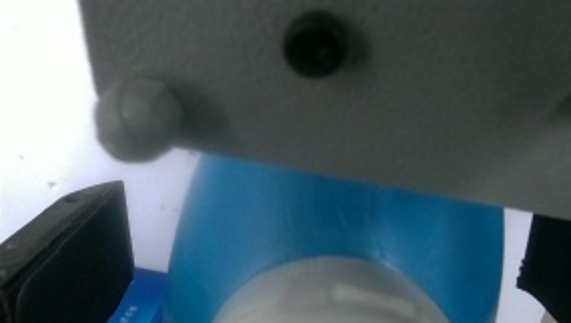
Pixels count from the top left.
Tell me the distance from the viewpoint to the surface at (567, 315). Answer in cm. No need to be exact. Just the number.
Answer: 10
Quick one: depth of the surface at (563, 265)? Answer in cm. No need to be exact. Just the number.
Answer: 10
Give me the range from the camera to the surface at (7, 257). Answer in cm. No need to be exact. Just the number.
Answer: 8
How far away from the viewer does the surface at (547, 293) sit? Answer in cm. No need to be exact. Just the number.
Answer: 11
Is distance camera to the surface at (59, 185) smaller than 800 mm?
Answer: yes
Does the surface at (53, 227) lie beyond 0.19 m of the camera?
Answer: no
